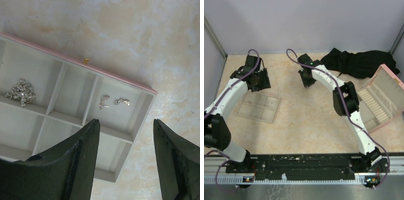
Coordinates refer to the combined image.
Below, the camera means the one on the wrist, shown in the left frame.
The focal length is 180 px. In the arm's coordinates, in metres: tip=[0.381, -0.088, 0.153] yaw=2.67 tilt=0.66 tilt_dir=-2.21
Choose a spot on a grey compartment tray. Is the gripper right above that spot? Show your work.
Grey compartment tray: at (64, 114)
Where the gripper would land: (115, 94)
Offset right in the image ≈ -0.078 m
Offset up in the image ≈ -0.030 m
Image right, in the arm's axes = (cos(yaw), sin(yaw)) = (cos(2.67), sin(2.67)) = (-0.891, 0.454)
Image up, in the arm's axes = (-sin(yaw), cos(yaw)) = (-0.454, -0.891)
Move = offset right × image right + offset up × image up = -0.078 × (-0.891, 0.454) + (-0.030) × (-0.454, -0.891) = (0.083, -0.009) m
Goal = tip + move = (0.381, -0.088) + (0.083, -0.009) = (0.464, -0.097) m
Length of the move = √(0.083² + (-0.009)²) = 0.083 m
Lined up (within 0.02 m)? 0.083 ≥ 0.02, so no
